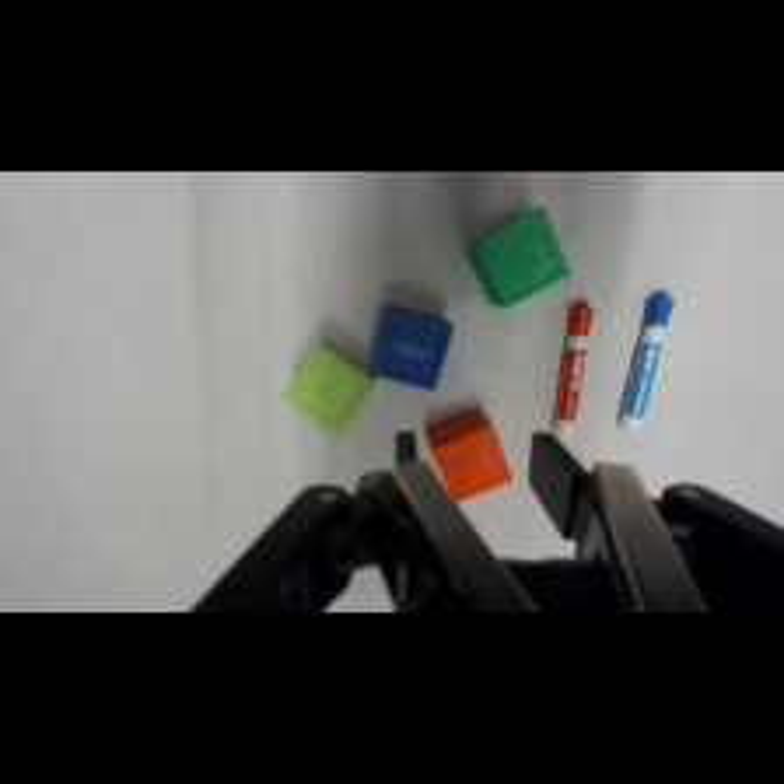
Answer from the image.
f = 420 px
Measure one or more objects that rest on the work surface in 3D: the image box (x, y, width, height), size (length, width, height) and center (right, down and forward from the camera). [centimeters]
orange cube: [427, 410, 87, 90]; [6.2, 5.6, 5.1]; [6.8, 5.4, 39.1] cm

